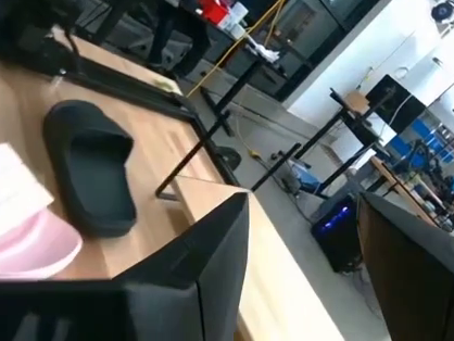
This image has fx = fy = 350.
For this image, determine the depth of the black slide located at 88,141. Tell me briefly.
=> Somewhere near 45.4 centimetres.
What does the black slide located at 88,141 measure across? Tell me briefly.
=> Somewhere near 9.6 centimetres.
